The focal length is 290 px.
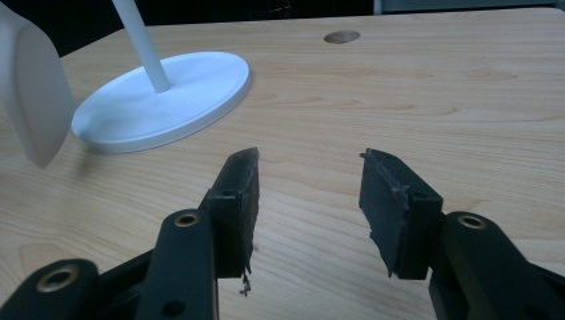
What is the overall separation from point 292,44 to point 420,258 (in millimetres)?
390

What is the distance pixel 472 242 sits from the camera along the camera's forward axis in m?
0.062

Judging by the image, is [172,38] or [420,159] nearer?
[420,159]

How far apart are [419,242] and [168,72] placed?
0.389 m

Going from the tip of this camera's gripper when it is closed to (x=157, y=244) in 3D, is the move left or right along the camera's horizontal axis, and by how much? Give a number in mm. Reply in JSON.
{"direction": "left", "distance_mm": 36}

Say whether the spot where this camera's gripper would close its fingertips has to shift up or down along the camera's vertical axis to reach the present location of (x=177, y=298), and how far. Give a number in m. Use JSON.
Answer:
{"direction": "down", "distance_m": 0.017}

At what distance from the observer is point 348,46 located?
379mm

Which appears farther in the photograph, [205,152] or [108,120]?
[108,120]

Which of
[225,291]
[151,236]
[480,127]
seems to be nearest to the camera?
[225,291]

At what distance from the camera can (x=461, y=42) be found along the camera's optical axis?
332 millimetres

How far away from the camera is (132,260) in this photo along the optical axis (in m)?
0.068

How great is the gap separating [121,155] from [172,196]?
9.4 cm

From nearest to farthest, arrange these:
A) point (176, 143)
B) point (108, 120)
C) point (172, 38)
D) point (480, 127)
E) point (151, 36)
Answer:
point (480, 127) → point (176, 143) → point (108, 120) → point (172, 38) → point (151, 36)

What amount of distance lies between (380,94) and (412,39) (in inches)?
5.46

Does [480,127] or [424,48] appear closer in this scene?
[480,127]

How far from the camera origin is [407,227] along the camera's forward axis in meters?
0.074

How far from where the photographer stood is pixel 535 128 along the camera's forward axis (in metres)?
0.210

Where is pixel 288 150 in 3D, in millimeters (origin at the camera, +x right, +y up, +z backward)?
(5, 8, -240)

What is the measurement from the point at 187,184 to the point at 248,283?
0.338ft

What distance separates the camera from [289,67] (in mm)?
360

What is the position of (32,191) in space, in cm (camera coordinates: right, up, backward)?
(-22.2, -2.8, -25.6)

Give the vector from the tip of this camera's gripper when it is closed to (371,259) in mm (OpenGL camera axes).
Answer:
(40, -48, -46)

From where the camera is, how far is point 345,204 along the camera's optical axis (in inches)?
7.42

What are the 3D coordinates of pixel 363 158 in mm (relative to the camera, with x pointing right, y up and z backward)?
(61, 1, -218)

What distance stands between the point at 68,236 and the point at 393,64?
341 millimetres

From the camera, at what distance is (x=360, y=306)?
14.1cm

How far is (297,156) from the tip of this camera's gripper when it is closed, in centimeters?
11.9
